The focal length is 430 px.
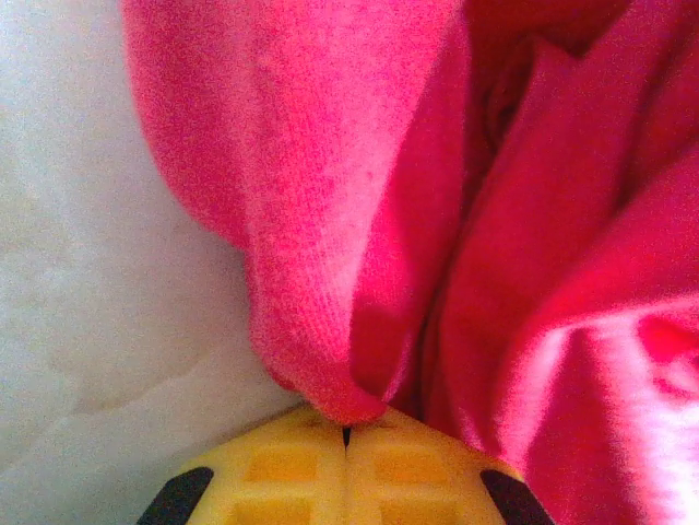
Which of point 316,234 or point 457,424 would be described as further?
point 457,424

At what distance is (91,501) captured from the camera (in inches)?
2.36

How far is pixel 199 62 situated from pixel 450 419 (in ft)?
0.23

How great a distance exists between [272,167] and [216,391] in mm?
41

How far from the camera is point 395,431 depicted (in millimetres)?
76

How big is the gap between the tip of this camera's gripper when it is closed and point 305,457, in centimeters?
2.5

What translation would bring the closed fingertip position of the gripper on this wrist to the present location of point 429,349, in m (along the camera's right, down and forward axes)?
(0.016, -0.018, -0.011)

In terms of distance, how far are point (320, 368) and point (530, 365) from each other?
0.03 metres

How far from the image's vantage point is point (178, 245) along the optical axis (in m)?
0.06

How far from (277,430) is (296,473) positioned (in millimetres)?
11

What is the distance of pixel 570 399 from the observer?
71 mm

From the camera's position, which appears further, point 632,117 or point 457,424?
point 457,424

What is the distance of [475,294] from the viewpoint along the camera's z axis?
0.07 meters

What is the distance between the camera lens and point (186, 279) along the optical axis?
0.209 ft

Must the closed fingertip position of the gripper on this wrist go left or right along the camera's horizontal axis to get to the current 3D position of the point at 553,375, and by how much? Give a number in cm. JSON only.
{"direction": "right", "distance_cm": 3.3}

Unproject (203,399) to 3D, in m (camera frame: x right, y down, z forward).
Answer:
(-0.023, 0.022, 0.070)

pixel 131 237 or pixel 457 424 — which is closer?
pixel 131 237

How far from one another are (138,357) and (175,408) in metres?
0.01

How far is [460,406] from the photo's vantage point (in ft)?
0.26

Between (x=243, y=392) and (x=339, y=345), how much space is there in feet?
0.08

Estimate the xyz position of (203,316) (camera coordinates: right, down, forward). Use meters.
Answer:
(-0.022, 0.008, 0.067)

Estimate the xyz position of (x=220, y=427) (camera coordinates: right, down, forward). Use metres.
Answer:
(-0.021, 0.028, 0.074)

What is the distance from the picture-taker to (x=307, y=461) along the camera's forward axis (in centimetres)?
6.9

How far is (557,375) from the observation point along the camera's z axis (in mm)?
69
